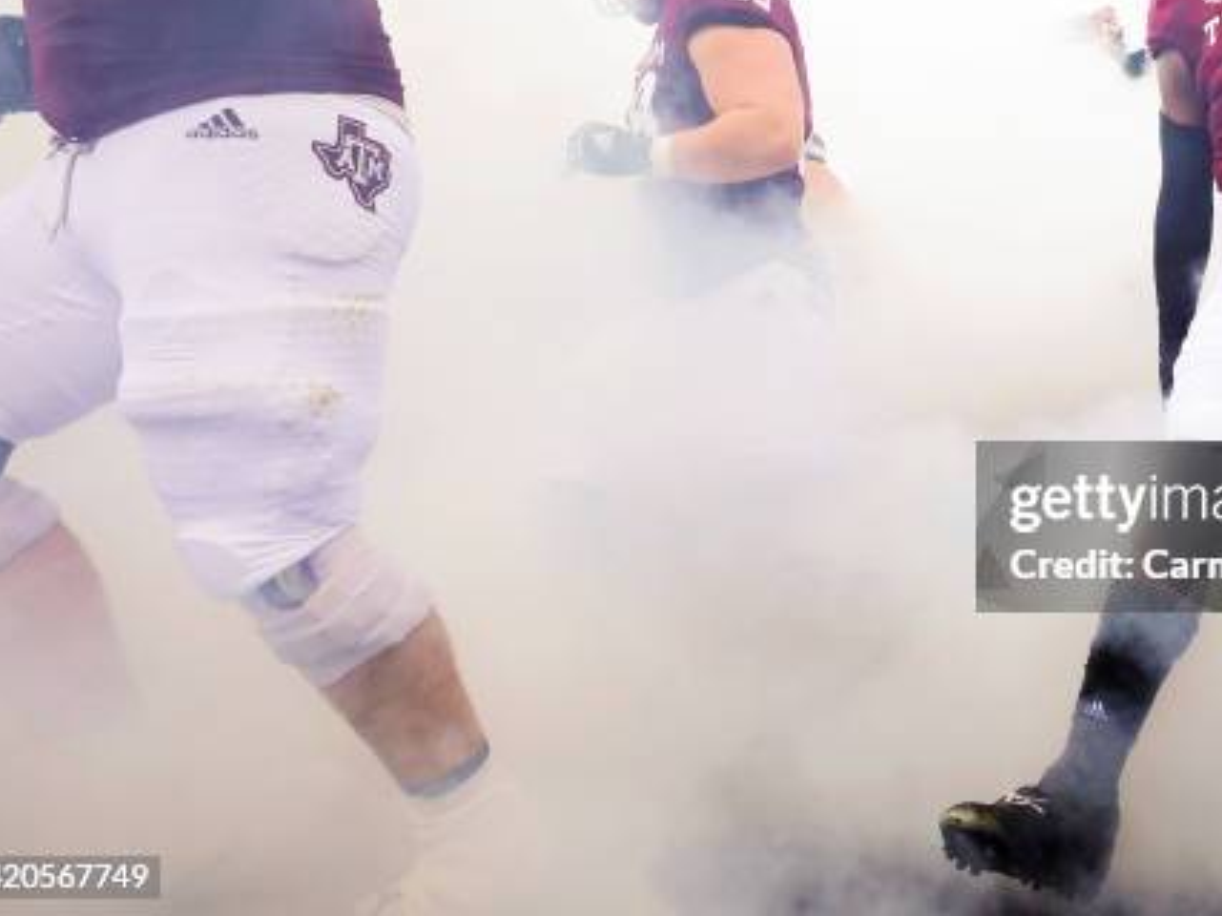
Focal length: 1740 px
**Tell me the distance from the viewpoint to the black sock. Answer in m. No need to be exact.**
2.8

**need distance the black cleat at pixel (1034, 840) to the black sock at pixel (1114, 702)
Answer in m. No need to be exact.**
0.3

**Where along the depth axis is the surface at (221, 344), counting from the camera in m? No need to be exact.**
2.4

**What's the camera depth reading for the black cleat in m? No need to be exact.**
2.7

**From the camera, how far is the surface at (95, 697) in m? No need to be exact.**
2.8

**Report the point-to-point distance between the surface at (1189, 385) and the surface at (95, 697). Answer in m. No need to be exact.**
1.9

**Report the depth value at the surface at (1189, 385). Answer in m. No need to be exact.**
3.0

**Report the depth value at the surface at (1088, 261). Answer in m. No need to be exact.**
3.1

